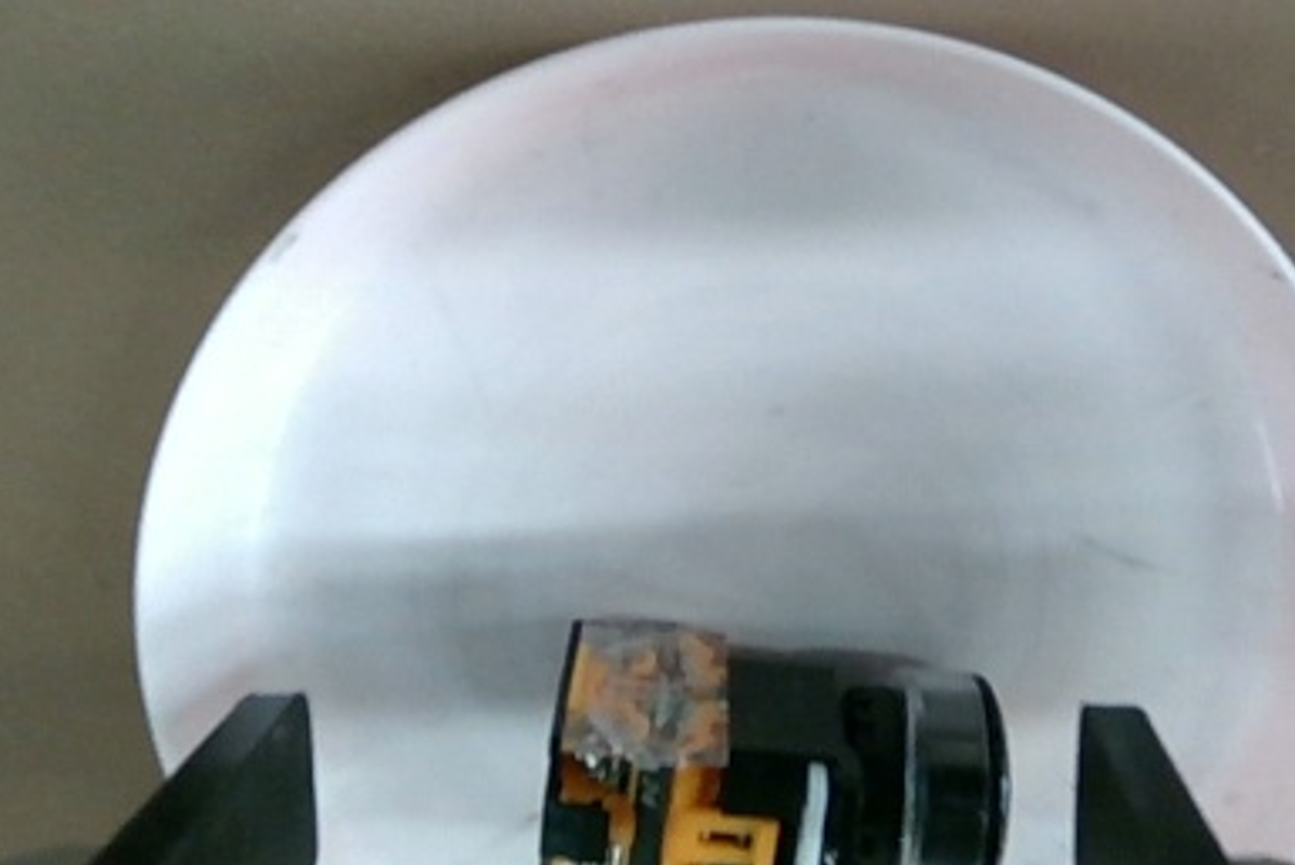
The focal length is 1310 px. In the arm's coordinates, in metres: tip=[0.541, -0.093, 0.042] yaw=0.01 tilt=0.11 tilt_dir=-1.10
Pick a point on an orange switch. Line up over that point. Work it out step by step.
Orange switch: at (765, 799)
Going straight down, the gripper lands at: (706, 572)
Error right in the image: about 0.008 m
Error up in the image: about -0.019 m
Image right, in the arm's axes = (cos(yaw), sin(yaw)) = (cos(0.01), sin(0.01)) = (1.000, 0.010)
Image up, in the arm's axes = (-sin(yaw), cos(yaw)) = (-0.010, 1.000)
Move = error right * image right + error up * image up = 0.008 * (1.000, 0.010) + (-0.019) * (-0.010, 1.000) = (0.008, -0.019) m
New position = tip + move = (0.541, -0.093) + (0.008, -0.019) = (0.549, -0.112) m
Distance to move = sqrt(0.008^2 + (-0.019)^2) = 0.021 m
Lined up before moving (within 0.02 m)? 0.021 >= 0.02, so no
